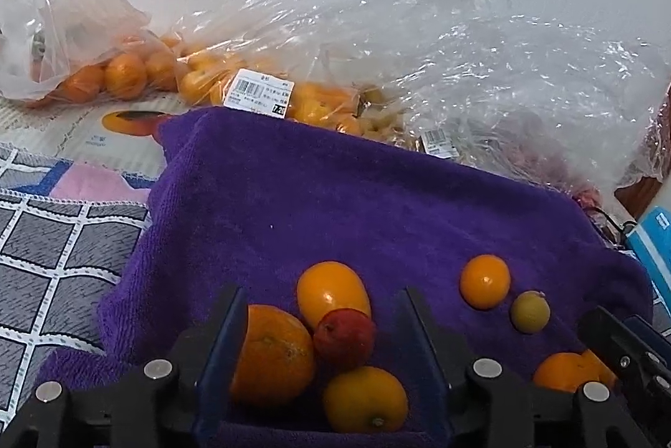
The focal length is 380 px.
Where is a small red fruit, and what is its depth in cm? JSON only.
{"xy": [343, 337], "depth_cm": 13.9}
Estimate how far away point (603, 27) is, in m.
0.379
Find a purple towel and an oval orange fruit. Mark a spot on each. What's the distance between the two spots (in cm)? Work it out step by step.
Purple towel: at (360, 201), depth ≈ 26.6 cm
Oval orange fruit: at (333, 292), depth ≈ 16.5 cm
Gap across the image ≈ 4.4 cm
Depth gap = 26.6 − 16.5 = 10.1 cm
Straight-line distance = √(gap across the image² + depth gap²) = √(4.4² + 10.1²) = 11.0 cm
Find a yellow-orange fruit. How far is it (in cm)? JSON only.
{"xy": [365, 400], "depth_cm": 12.5}
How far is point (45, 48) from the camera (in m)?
0.192
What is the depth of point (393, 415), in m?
0.123
